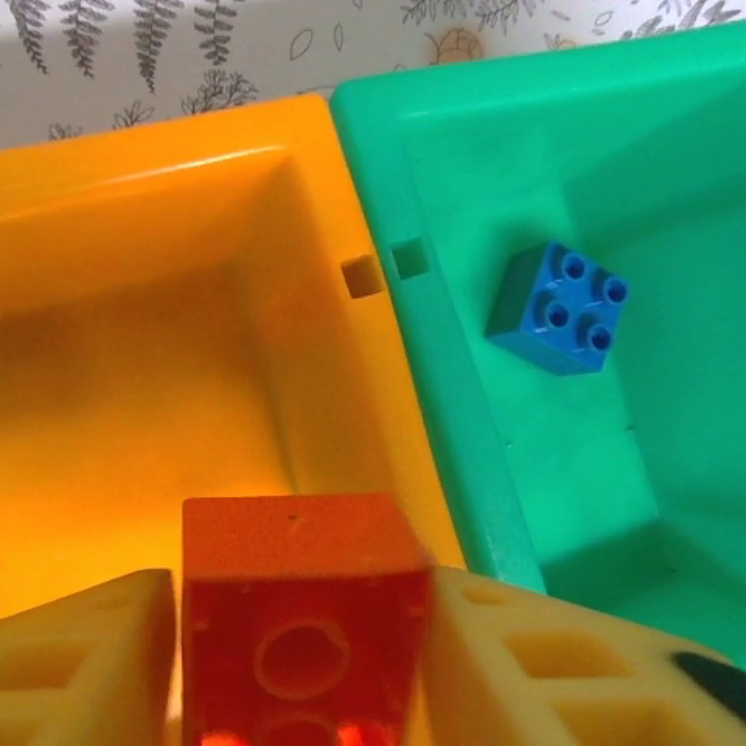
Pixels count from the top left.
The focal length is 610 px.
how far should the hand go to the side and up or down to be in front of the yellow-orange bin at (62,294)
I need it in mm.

Left by 59 millimeters, then up by 23 millimeters.

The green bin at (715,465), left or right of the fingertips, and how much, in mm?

Right by 129 millimeters.

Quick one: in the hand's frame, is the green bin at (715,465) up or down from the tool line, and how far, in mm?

Down by 33 millimeters.

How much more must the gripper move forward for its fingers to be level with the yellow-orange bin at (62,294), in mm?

78 millimeters.

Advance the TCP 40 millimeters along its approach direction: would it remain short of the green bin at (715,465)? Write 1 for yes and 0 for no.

1

